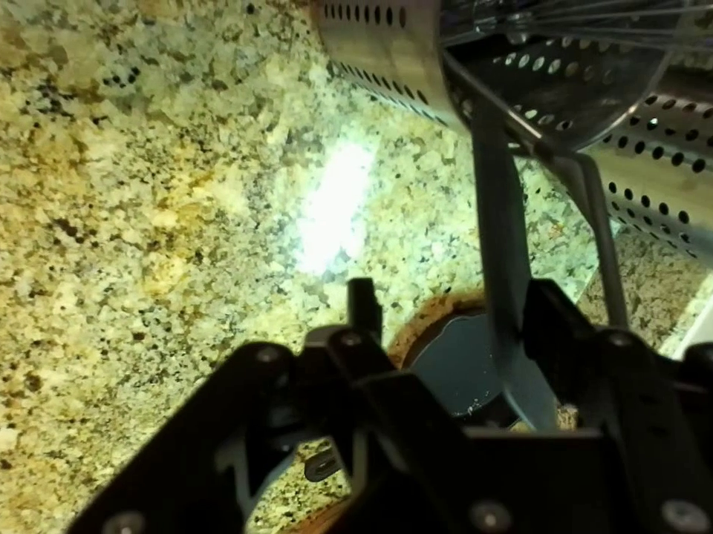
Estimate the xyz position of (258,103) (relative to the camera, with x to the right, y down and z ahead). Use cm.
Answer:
(-6.6, -11.1, 36.8)

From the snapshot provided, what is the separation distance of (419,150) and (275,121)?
0.113 m

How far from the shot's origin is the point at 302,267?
432 mm

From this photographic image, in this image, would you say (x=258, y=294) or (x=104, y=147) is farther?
(x=258, y=294)

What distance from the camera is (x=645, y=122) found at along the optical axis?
35.3cm

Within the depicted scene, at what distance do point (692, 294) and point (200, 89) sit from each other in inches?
16.06

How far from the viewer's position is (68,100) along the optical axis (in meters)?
0.332

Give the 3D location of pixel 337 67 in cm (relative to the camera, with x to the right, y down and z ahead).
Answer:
(-1.3, -13.4, 36.4)

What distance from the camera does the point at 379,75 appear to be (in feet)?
0.974

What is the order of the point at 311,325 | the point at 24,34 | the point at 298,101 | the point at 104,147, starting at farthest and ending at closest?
the point at 311,325 → the point at 298,101 → the point at 104,147 → the point at 24,34

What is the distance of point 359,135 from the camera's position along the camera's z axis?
0.400 meters

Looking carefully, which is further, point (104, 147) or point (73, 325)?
point (73, 325)

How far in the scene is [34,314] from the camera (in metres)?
0.381

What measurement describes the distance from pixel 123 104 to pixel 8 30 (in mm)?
68

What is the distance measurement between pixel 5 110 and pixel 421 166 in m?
0.279

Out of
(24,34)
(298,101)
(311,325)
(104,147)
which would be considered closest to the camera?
(24,34)

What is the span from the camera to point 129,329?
1.338 ft

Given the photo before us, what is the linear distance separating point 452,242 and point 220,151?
20.7cm

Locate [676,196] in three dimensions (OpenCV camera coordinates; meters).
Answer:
(0.192, -0.043, 0.328)

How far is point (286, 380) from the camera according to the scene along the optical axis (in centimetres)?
11.3

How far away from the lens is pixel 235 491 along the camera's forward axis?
0.305 feet

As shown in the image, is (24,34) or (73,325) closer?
(24,34)

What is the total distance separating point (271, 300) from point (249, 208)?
81 millimetres
